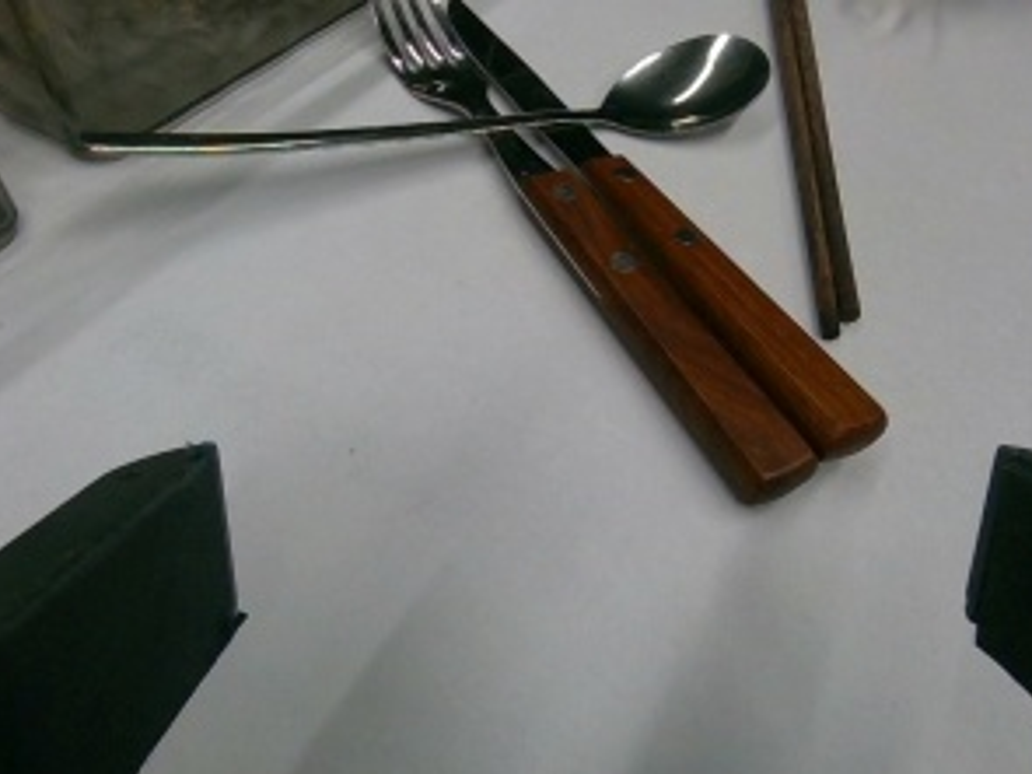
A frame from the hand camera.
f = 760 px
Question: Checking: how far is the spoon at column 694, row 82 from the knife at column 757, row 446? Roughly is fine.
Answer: 12 cm

